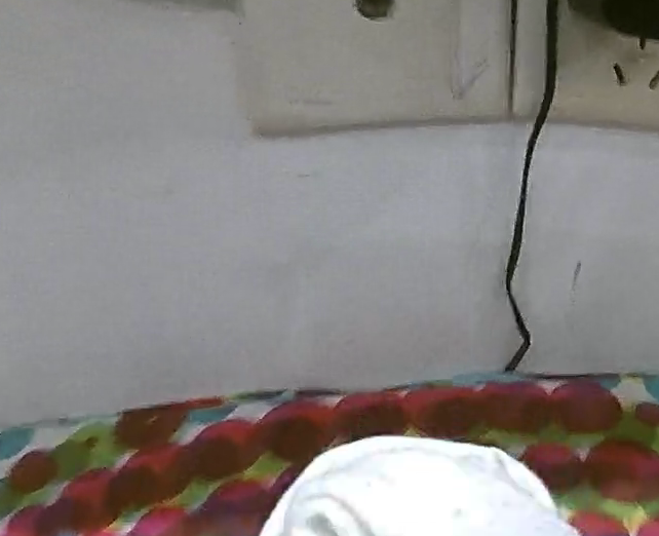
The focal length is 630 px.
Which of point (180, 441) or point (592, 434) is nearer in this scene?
point (592, 434)

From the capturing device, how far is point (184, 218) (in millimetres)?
233

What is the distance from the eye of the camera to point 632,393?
248 millimetres

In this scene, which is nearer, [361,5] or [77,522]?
[361,5]

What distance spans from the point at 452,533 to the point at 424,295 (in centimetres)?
17.9

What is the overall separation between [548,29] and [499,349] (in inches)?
5.44

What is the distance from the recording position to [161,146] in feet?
0.715

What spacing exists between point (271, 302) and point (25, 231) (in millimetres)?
105

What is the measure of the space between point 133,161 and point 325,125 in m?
0.069

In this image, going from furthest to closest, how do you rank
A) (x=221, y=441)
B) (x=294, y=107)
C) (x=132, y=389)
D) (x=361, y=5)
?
(x=132, y=389), (x=221, y=441), (x=294, y=107), (x=361, y=5)

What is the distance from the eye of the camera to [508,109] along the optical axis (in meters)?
0.204

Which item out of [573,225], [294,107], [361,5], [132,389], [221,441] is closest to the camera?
[361,5]

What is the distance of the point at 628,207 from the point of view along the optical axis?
223mm

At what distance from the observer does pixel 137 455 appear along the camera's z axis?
9.89 inches

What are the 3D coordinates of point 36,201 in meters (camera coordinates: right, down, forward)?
(-0.113, -0.032, 0.227)

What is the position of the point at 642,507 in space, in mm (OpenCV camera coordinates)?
(115, 83, 198)

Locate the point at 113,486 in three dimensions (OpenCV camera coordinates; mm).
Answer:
(-91, 84, 238)

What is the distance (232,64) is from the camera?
20.2 centimetres

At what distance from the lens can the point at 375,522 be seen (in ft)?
0.251

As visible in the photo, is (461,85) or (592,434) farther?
(592,434)

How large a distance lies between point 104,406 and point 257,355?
3.17 inches

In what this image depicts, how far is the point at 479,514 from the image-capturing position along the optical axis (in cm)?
7.5

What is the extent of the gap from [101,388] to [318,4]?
18.8 centimetres
